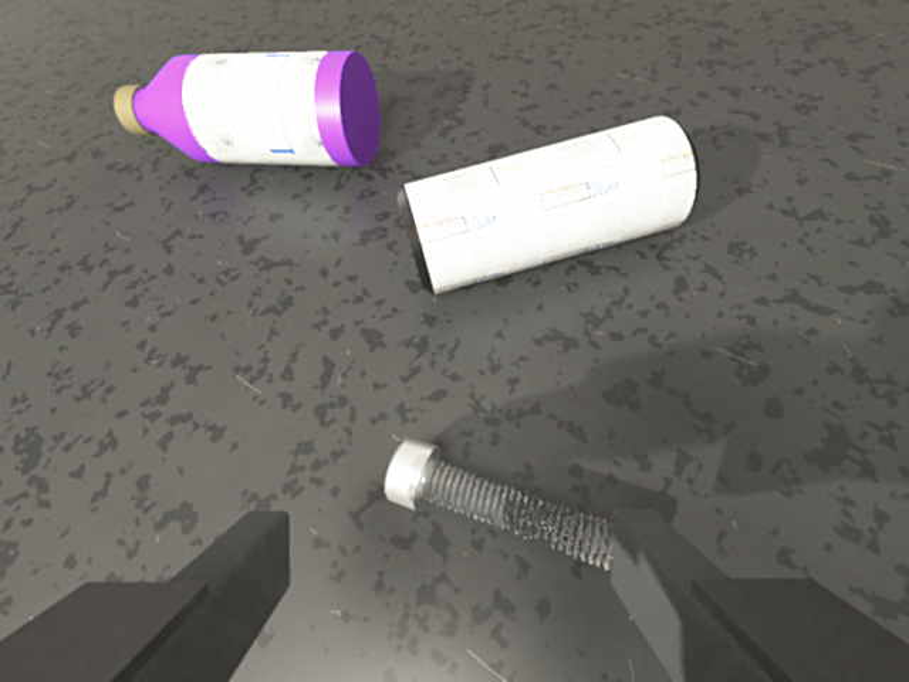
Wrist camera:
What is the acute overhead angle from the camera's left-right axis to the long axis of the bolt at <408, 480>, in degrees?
21°
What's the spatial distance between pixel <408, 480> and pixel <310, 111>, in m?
0.209 metres
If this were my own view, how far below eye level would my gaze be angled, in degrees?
57°
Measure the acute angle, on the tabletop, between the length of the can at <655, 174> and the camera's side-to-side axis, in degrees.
15°
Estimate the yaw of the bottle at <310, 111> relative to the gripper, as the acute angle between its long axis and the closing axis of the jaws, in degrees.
11°
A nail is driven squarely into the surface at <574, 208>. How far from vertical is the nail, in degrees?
54°
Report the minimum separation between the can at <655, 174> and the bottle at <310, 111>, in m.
0.064 metres
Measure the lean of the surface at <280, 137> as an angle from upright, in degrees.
6°
